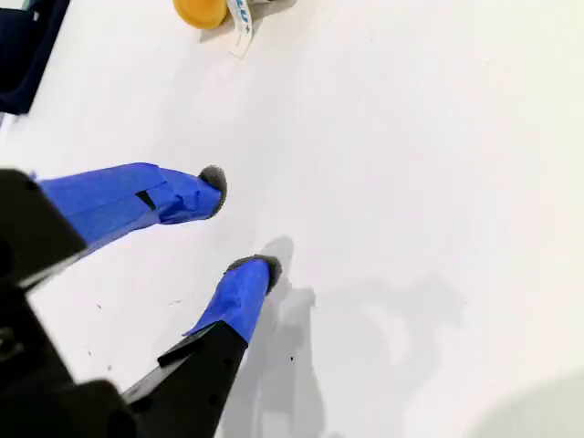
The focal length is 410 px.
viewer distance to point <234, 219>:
8.2 in.
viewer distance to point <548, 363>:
3.9 in.
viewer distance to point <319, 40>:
8.0 in.
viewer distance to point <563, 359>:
3.9 in.
